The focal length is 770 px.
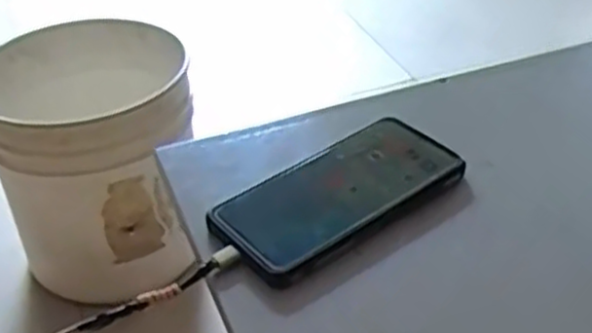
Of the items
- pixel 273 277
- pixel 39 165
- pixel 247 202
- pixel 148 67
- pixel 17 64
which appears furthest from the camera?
pixel 148 67

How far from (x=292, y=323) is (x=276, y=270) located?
35mm

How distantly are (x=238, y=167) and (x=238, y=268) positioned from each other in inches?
3.80

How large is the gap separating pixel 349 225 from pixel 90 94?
90.0cm

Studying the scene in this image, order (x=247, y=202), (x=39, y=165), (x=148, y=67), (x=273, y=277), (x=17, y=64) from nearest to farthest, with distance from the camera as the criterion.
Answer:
(x=273, y=277) < (x=247, y=202) < (x=39, y=165) < (x=17, y=64) < (x=148, y=67)

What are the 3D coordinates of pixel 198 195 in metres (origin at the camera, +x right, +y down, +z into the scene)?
(-0.066, 0.019, 0.522)

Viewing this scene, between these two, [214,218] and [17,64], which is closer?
[214,218]

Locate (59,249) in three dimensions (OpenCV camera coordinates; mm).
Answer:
(-350, 123, 1152)

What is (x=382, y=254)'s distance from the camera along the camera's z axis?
1.577 ft

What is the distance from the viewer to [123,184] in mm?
1091

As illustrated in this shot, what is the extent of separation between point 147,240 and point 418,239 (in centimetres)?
75.2

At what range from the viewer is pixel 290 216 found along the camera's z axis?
1.611 ft

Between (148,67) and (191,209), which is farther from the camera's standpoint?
(148,67)

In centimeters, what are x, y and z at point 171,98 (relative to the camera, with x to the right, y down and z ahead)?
(-17.3, -9.4, 108.0)

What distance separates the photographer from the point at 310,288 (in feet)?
1.512

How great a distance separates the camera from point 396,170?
52.7 cm

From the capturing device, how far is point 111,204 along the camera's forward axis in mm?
1100

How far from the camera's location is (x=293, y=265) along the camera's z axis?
0.465 metres

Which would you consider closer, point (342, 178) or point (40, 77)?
point (342, 178)

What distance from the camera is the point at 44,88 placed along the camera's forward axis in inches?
48.47

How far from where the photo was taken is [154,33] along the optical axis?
1298 mm

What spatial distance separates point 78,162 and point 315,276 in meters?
0.663

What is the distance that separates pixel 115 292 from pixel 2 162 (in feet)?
0.933
